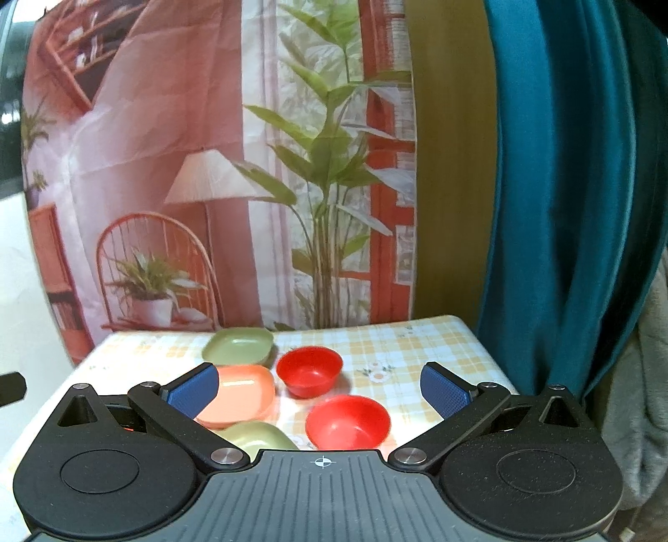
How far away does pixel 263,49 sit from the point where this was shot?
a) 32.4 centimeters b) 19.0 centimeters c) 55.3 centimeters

c)

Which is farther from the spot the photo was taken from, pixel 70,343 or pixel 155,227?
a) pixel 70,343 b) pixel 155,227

a)

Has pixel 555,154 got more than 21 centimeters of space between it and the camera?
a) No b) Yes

b)

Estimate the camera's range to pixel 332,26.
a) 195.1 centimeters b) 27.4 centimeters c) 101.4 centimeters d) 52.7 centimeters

d)

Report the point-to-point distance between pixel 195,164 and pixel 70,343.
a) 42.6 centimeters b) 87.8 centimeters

b)

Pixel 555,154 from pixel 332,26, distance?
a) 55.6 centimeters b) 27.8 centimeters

a)

